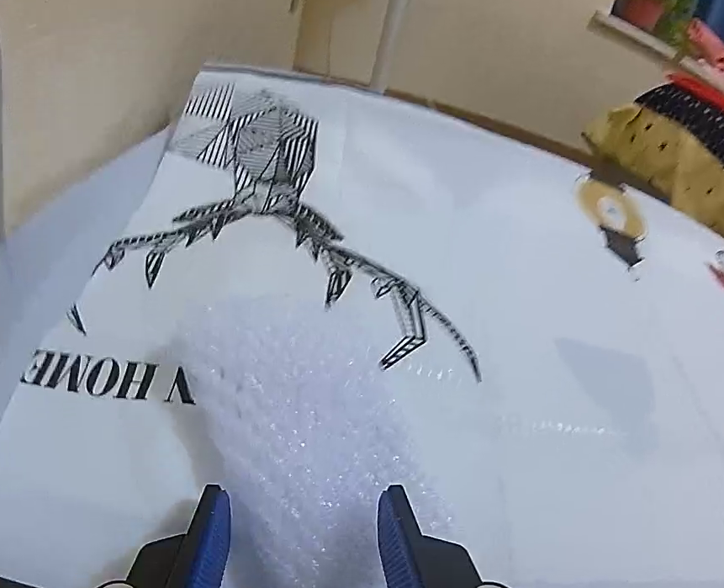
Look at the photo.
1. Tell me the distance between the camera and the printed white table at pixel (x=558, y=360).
Roughly 212 mm from the viewpoint.
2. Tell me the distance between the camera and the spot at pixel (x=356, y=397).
Roughly 156 mm from the viewpoint.
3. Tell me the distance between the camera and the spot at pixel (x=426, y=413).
Roughly 170 mm from the viewpoint.
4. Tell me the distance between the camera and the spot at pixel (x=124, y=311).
Roughly 173 mm from the viewpoint.
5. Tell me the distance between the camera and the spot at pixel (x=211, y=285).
Roughly 192 mm from the viewpoint.
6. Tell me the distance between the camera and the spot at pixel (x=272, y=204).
Roughly 246 mm from the viewpoint.
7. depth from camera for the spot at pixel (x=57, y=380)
Depth: 142 mm.
